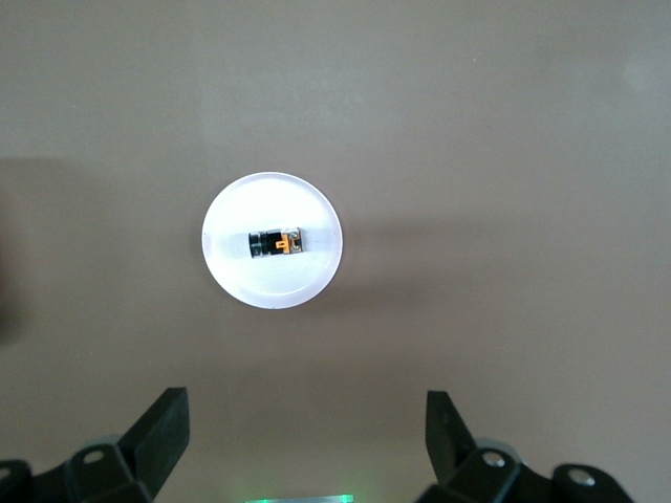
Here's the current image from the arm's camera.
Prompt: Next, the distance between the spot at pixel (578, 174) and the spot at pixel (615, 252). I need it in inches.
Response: 5.1in.

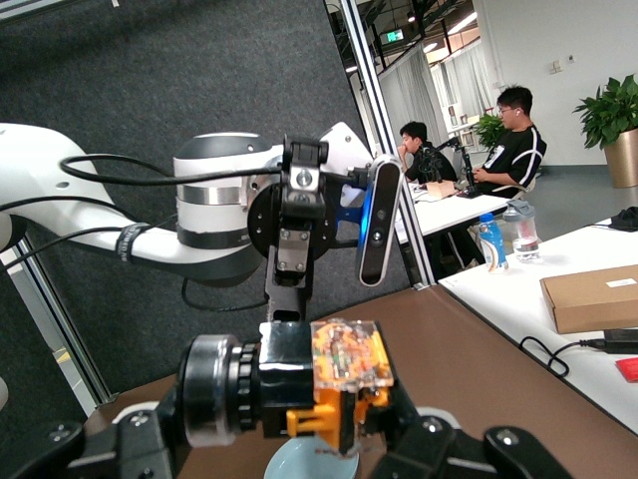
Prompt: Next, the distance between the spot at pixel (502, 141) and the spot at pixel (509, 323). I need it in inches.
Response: 94.0in.

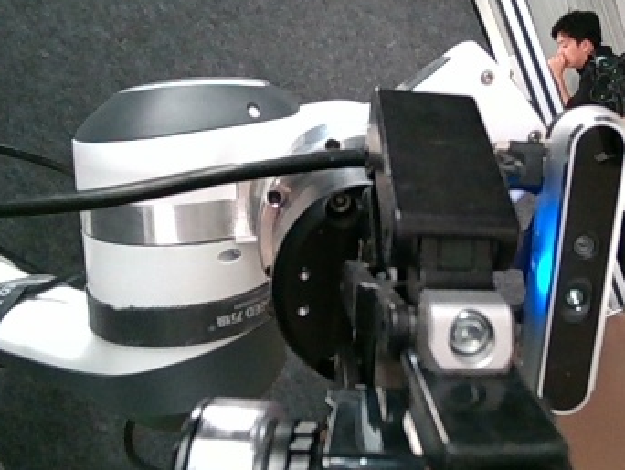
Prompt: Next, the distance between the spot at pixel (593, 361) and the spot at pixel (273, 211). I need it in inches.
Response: 5.0in.

